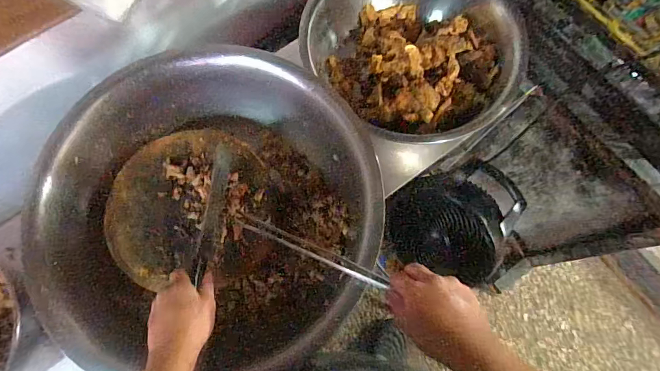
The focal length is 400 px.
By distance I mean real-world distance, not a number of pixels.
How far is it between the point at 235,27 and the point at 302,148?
1.176ft

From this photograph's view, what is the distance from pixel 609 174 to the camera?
2.942 ft

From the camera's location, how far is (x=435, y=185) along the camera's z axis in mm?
836

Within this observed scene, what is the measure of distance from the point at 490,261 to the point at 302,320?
15.18 inches

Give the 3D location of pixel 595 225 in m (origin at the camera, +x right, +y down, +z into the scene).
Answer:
(0.633, 0.095, 1.027)

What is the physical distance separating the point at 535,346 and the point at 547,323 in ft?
0.303

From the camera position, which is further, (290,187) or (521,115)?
(521,115)

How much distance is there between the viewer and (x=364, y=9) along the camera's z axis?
34.62 inches

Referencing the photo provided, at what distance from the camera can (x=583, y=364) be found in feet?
4.764

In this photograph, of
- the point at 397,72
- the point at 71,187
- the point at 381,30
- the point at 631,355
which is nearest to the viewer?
the point at 71,187

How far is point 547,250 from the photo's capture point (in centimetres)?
121.7

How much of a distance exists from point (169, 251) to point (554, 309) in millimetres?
1385

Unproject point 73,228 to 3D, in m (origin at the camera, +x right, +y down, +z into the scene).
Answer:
(-0.429, 0.072, 0.641)

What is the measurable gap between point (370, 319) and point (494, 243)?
339mm

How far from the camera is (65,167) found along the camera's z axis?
2.079ft

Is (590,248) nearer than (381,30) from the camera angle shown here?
No

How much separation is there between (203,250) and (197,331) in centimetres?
13.0

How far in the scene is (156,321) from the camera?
50.8cm

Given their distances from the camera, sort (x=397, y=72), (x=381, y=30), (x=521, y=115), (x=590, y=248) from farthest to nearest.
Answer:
(x=590, y=248), (x=521, y=115), (x=381, y=30), (x=397, y=72)

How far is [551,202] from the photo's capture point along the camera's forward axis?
1.104 meters

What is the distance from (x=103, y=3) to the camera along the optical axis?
0.356 metres

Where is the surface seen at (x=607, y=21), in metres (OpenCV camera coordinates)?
(0.458, -0.275, 0.707)

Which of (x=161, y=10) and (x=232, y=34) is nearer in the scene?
(x=161, y=10)
